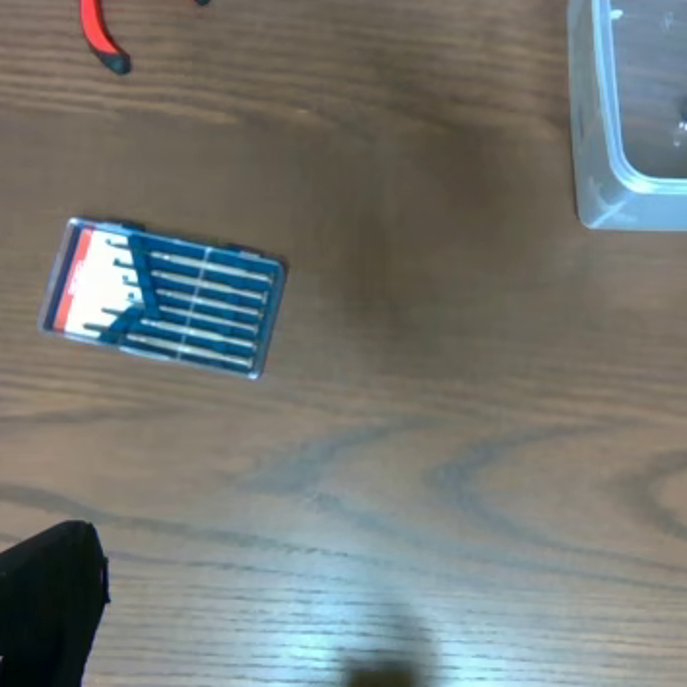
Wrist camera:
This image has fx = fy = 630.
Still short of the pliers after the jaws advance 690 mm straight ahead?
Nope

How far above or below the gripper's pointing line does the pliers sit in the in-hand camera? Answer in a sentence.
Viewed through the wrist-mounted camera, the pliers are displaced vertically from the gripper's boresight by 60 mm up.

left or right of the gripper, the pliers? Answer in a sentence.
The pliers are positioned to the gripper's left.

